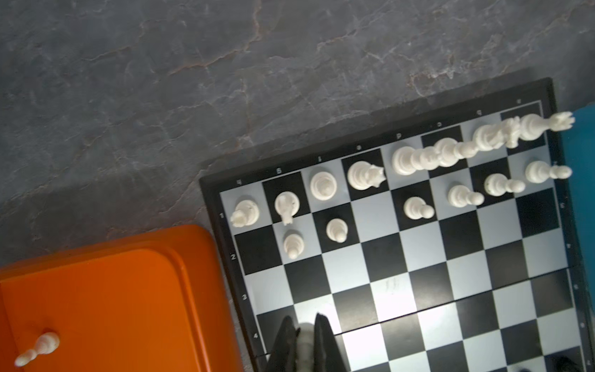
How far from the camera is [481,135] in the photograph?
0.170 metres

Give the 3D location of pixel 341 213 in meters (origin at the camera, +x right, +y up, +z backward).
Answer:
(0.034, -0.020, -0.182)

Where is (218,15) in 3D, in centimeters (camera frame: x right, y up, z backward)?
(-6.2, 12.6, -19.3)

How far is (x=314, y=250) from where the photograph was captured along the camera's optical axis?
0.184 meters

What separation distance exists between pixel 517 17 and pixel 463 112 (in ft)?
0.299

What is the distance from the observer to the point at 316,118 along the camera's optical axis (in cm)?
19.6

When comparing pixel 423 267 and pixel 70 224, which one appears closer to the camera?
pixel 423 267

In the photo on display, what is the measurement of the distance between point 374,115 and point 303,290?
0.473 feet

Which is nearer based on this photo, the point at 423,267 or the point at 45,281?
the point at 423,267

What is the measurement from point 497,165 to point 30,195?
377mm

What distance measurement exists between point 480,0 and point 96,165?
0.336m

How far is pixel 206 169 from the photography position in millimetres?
200

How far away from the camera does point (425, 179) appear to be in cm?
17.9

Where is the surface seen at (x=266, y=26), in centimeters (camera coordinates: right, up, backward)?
(-2.4, 11.9, -19.3)

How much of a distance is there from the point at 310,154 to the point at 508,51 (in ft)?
0.593

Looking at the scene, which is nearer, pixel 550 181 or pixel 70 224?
pixel 550 181

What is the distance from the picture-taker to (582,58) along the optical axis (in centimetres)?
18.8

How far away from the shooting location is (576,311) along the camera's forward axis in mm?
183

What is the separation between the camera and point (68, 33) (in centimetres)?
19.7

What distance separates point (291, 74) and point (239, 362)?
0.748 feet

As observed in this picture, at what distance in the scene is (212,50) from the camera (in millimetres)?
195
